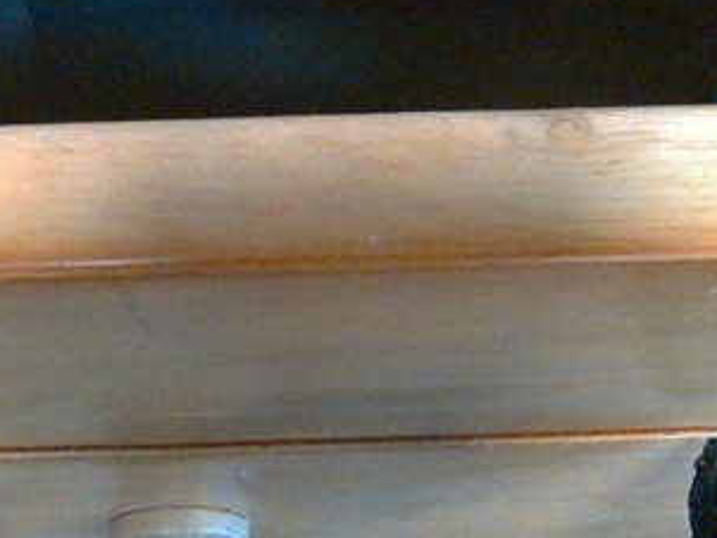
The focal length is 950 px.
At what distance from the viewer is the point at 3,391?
0.084m

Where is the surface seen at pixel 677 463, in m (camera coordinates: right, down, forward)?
(0.035, 0.021, 0.112)

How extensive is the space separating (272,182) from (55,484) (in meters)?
0.054

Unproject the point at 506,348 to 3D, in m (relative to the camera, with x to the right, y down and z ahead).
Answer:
(0.012, 0.007, 0.083)

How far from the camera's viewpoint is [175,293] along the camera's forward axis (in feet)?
0.231

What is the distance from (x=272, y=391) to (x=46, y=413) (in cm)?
2.2

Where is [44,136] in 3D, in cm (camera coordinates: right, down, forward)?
(-2.3, -1.0, 6.7)

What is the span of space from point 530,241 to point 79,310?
0.113 feet

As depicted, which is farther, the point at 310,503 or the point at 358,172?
the point at 310,503

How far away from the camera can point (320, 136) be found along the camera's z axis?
70mm

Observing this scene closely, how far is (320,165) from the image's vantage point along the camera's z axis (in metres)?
0.069

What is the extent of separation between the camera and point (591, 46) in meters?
0.219

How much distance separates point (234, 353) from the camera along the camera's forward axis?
3.09 inches

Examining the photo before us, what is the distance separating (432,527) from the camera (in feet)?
0.403

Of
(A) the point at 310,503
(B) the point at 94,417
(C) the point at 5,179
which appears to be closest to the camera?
(C) the point at 5,179

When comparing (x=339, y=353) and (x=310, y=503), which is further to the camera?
(x=310, y=503)

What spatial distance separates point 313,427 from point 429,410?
0.45 inches

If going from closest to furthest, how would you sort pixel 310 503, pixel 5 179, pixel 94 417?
pixel 5 179
pixel 94 417
pixel 310 503

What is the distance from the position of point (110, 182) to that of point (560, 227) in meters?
0.033

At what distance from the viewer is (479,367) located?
86 mm

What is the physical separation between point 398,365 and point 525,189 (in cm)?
2.0

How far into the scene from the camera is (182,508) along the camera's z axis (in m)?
0.111

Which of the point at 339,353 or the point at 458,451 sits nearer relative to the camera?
the point at 339,353
